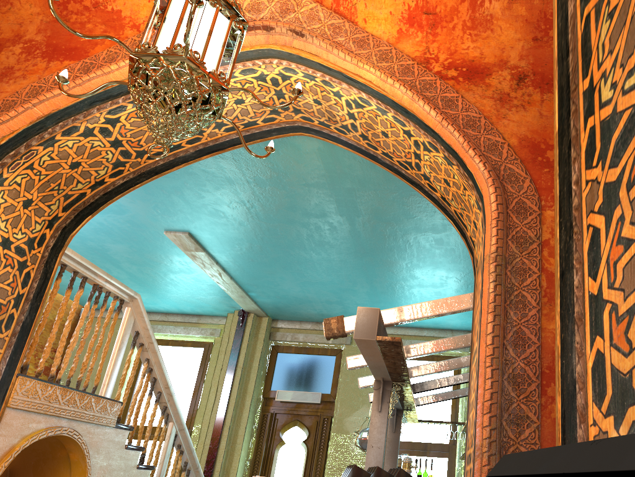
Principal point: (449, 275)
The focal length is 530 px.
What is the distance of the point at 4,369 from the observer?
4.05m

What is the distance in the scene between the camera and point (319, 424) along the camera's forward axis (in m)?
10.7

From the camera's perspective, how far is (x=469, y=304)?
4.56 m

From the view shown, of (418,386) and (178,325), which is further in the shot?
(178,325)

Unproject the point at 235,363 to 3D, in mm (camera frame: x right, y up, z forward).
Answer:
(-4058, -1699, 10303)

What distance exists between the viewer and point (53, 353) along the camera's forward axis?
1051 cm

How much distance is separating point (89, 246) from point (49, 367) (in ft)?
13.1

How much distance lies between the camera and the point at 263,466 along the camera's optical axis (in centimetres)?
1039

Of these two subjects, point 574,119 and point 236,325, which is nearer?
point 574,119

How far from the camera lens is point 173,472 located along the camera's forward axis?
7.01m

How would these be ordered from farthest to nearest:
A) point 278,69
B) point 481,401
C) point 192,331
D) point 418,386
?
1. point 192,331
2. point 418,386
3. point 278,69
4. point 481,401

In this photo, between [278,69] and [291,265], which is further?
[291,265]

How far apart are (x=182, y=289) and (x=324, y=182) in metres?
5.26

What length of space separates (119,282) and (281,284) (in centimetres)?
381

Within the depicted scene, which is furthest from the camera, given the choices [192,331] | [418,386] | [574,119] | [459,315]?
[192,331]

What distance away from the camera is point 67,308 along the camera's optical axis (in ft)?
35.5

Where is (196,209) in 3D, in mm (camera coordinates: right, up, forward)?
(-3186, 853, 6754)

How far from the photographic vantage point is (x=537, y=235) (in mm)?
3419

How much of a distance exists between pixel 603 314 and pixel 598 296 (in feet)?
0.12

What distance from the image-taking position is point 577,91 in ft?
3.37

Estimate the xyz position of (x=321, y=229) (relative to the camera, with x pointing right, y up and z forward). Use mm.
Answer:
(-1665, 628, 7085)

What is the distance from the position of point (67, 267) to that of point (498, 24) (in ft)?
14.1

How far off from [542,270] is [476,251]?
0.98 m
